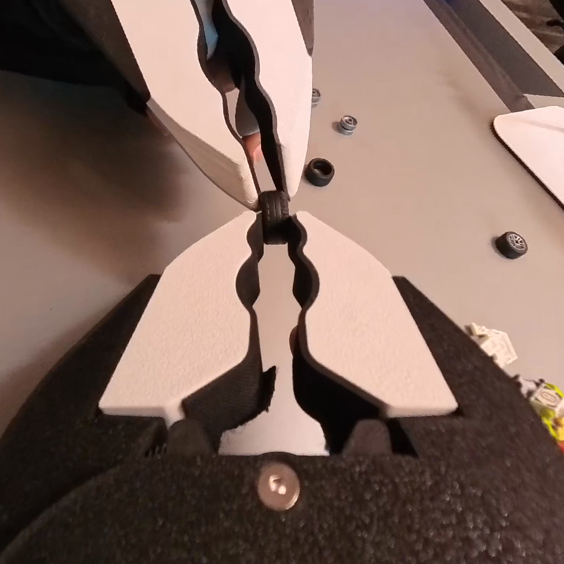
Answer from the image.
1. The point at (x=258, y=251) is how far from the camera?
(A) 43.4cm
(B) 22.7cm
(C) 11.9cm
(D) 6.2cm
C
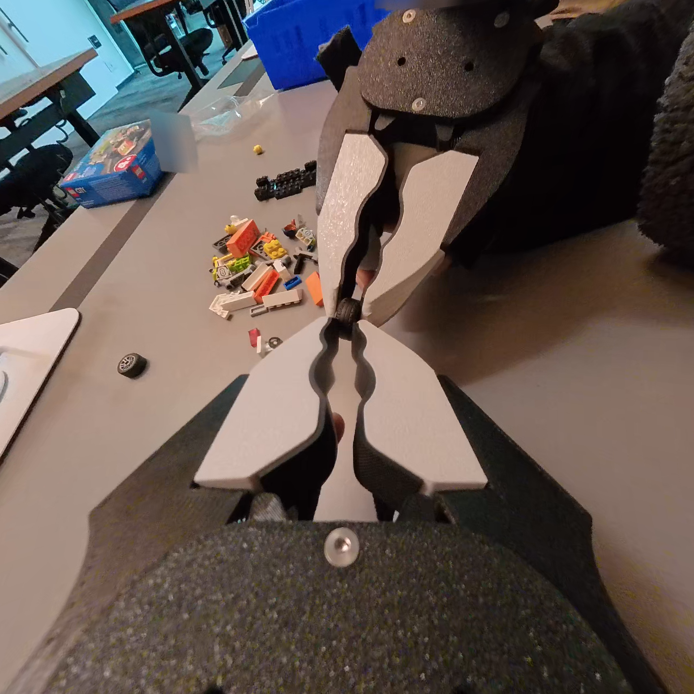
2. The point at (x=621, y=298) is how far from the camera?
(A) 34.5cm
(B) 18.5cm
B
